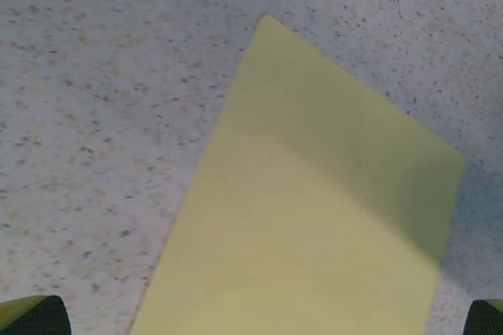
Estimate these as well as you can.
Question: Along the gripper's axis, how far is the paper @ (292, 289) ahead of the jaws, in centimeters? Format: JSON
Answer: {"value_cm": 11.2}

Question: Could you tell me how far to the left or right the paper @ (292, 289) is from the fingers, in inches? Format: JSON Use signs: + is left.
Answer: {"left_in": -0.6}

